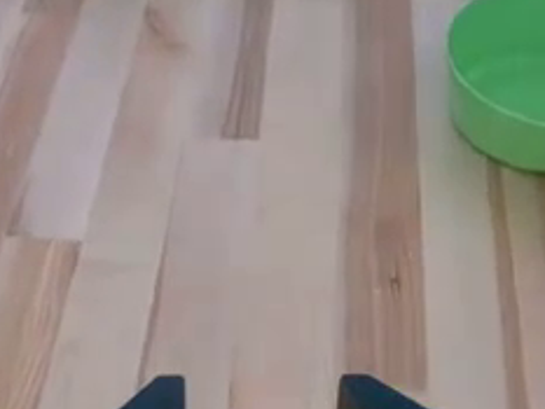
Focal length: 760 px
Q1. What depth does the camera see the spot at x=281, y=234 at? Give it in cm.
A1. Approximately 40.4 centimeters.

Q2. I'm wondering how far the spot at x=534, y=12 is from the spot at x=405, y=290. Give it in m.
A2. About 0.200 meters apart.

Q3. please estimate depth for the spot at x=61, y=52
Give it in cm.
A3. 50.2 centimeters from the camera.

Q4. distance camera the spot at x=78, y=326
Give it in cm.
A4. Around 36.6 centimeters.

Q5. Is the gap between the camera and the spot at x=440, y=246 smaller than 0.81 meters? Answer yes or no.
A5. Yes

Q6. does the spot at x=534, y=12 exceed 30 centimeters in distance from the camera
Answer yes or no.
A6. Yes

